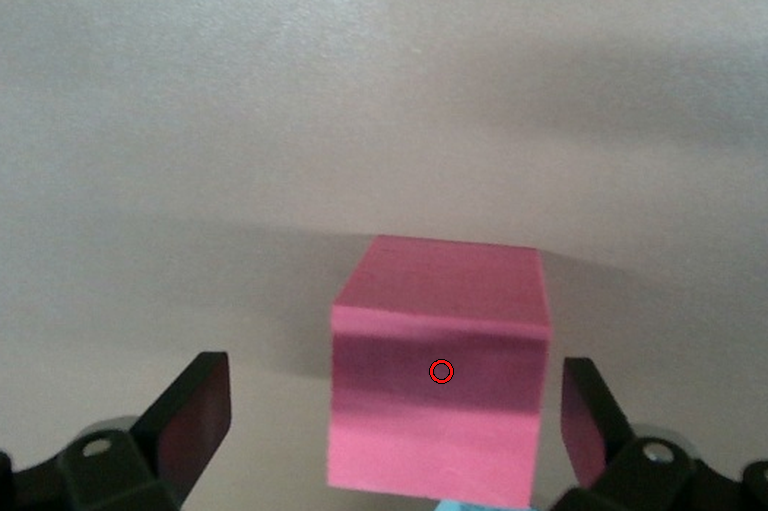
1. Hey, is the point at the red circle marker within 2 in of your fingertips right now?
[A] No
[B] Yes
B
